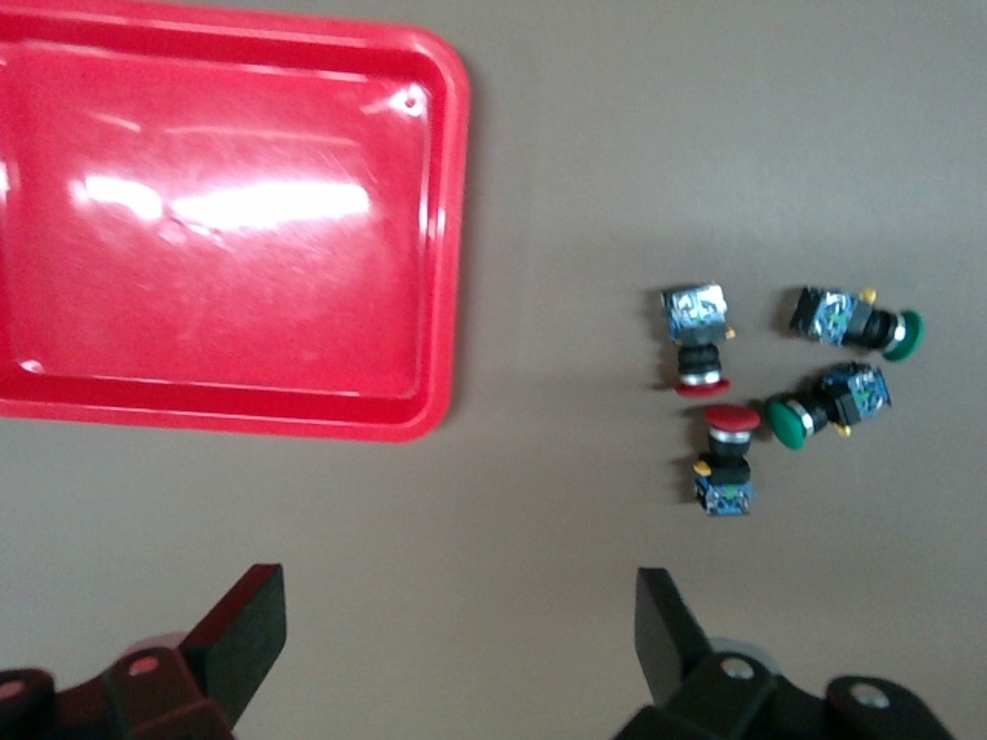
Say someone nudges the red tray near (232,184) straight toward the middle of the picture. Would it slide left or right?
Right.
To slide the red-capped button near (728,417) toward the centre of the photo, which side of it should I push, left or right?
Right.
